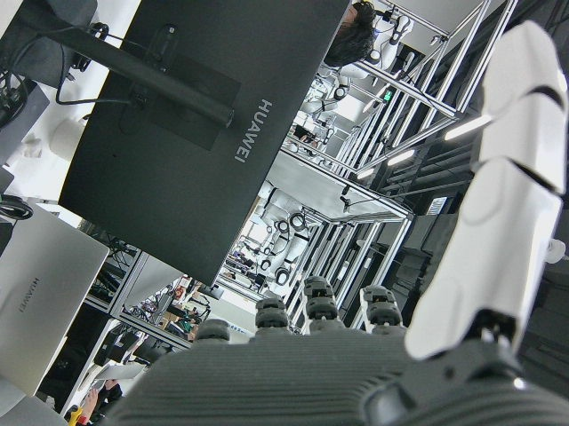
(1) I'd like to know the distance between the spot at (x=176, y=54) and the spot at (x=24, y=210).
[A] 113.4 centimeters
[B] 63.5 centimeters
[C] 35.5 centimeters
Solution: [C] 35.5 centimeters
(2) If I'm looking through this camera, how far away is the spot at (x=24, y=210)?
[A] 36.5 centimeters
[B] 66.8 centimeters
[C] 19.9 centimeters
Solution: [B] 66.8 centimeters
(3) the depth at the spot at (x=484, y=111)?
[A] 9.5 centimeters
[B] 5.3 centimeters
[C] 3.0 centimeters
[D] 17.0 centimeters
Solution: [A] 9.5 centimeters
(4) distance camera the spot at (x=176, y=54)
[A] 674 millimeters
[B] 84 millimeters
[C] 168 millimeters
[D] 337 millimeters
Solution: [A] 674 millimeters
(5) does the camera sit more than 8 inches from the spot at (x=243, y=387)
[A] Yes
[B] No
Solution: [B] No
